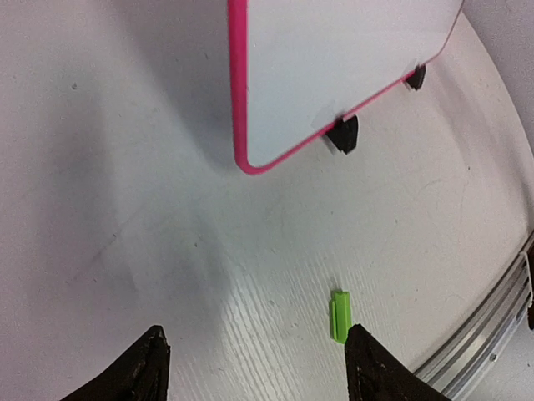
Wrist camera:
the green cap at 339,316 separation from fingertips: 4.9 in
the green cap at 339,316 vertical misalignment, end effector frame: 3.1 in down
